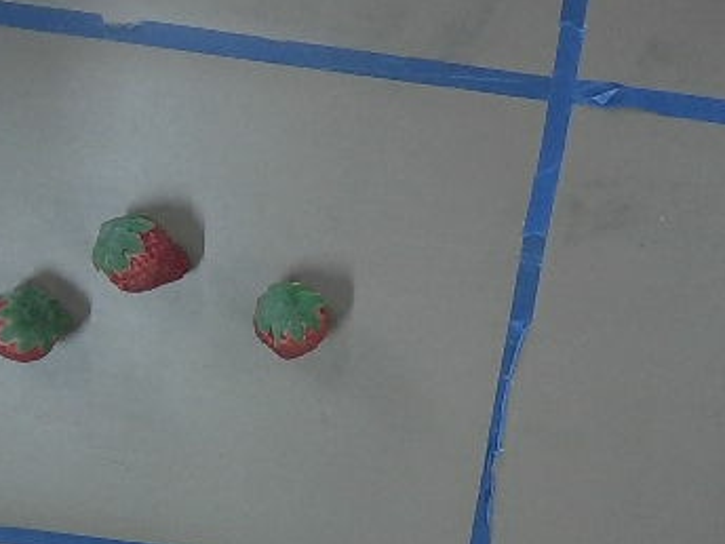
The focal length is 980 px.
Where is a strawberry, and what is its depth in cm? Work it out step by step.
Pixel: (138, 254)
Edges: (104, 224), (164, 283)
Span in the image = √((164 − 104)² + (283 − 224)²) = 84 px
True span ≈ 3.3 cm
Distance from the camera = focal length × true span ÷ span in the image = 980 × 3.3 ÷ 84 = 38.5 cm
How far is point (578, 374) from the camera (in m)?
0.434
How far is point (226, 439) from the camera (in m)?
0.443
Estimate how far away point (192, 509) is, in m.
0.452
